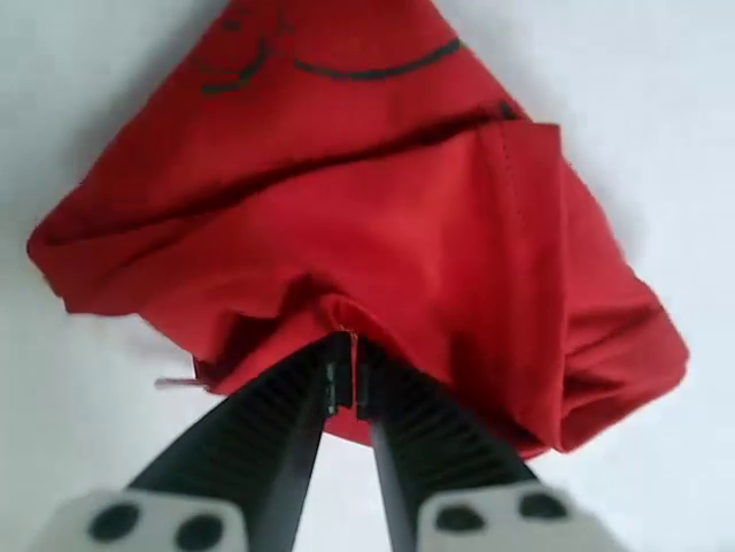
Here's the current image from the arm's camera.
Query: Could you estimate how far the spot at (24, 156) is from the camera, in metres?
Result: Its depth is about 0.164 metres.
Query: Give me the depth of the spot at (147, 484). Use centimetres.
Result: It's about 8.0 centimetres away.
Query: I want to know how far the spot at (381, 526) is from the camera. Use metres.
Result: Estimated at 0.215 metres.
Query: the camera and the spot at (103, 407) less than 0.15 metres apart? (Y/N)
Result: N
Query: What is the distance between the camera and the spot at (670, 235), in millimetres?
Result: Depth: 181 millimetres.
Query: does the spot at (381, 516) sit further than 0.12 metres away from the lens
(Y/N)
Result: Y
